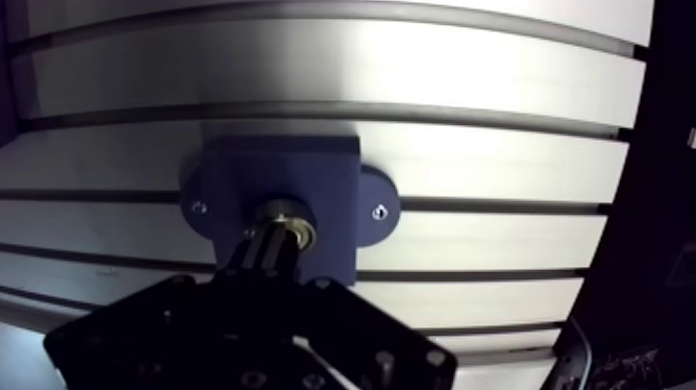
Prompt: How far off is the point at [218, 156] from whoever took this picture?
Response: Its depth is about 17.7 centimetres.

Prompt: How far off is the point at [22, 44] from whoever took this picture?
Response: Its depth is about 17.2 centimetres.

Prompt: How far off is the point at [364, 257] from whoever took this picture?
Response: Its depth is about 23.1 centimetres.

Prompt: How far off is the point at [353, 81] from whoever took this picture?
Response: Its depth is about 18.5 centimetres.

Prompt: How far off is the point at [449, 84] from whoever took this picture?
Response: Its depth is about 18.5 centimetres.

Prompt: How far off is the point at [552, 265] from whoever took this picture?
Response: Its depth is about 23.4 centimetres.

